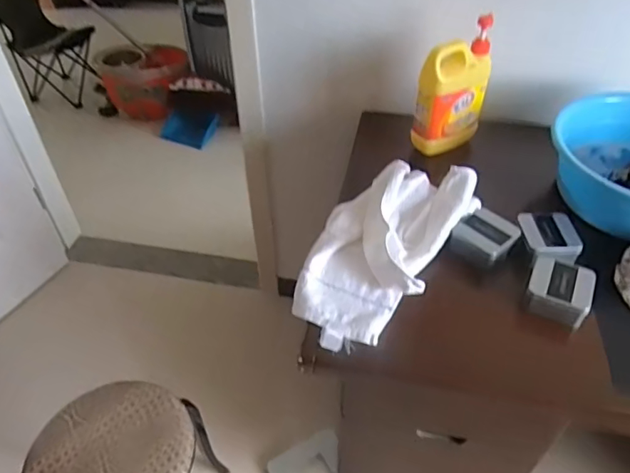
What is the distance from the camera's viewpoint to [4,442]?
1.75 m

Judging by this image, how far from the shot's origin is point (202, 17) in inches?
99.93

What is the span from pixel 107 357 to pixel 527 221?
1555 millimetres

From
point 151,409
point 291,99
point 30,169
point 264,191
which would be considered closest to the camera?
point 151,409

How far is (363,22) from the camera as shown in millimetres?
1183

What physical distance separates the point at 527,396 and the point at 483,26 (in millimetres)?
685

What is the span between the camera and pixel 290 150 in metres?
1.41

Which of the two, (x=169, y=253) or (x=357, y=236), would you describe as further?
(x=169, y=253)

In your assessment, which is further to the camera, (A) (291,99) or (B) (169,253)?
(B) (169,253)

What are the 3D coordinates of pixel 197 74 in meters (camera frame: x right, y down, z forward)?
(-0.581, -0.803, 2.543)

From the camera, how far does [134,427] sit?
0.98 m

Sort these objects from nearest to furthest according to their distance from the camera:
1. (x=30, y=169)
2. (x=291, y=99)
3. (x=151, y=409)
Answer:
(x=151, y=409) → (x=291, y=99) → (x=30, y=169)

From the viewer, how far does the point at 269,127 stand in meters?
1.37

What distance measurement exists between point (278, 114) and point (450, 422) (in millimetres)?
848

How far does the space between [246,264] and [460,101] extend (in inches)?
48.27

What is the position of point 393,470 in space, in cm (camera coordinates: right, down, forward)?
(17.0, 50.4, 110.5)

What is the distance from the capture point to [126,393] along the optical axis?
104.5 cm

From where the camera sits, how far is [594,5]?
5.164 ft

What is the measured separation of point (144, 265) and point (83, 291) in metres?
0.25

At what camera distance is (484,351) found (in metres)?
0.87

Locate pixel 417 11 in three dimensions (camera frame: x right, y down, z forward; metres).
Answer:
(0.228, -0.502, 1.143)

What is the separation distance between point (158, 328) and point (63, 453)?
96.7cm

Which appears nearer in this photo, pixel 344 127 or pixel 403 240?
pixel 403 240
